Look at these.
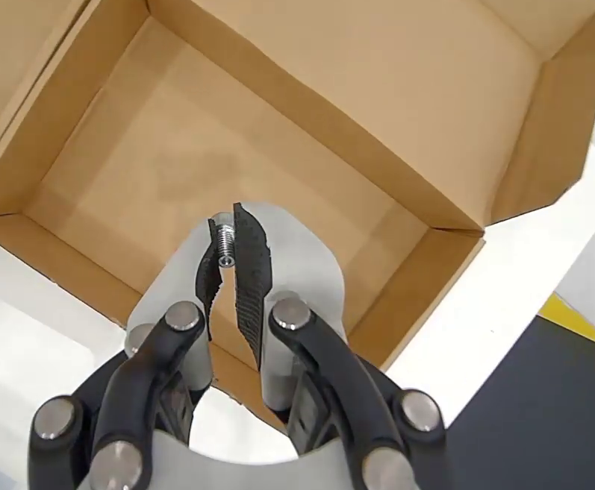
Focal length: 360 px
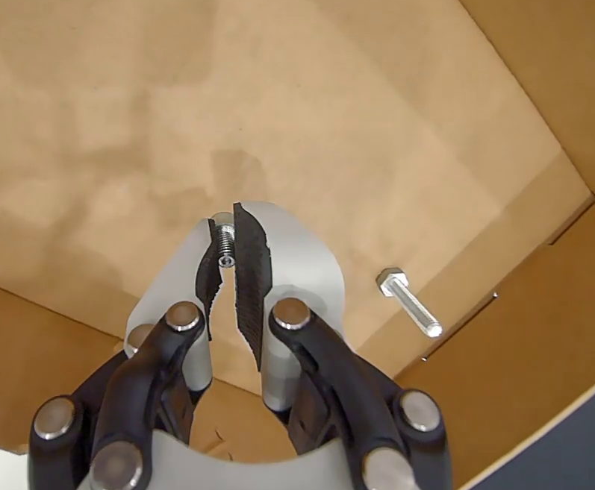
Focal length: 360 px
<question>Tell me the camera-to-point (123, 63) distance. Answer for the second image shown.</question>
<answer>4.4 inches</answer>
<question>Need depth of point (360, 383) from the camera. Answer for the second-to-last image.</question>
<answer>3.0 inches</answer>
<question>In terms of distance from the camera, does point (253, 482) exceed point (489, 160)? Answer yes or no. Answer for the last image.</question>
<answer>no</answer>
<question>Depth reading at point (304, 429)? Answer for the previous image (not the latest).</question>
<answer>3.4 inches</answer>
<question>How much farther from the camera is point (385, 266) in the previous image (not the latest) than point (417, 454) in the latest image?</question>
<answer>10.6 inches</answer>
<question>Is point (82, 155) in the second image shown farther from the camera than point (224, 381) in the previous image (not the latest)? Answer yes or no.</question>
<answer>no</answer>
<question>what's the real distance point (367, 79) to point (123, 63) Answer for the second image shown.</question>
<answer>3.5 inches</answer>
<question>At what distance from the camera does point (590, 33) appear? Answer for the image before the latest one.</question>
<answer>12.5 inches</answer>
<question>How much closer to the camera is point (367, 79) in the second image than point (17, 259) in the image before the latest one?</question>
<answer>3.7 inches</answer>
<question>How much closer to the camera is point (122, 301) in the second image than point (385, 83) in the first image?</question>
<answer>4.1 inches</answer>
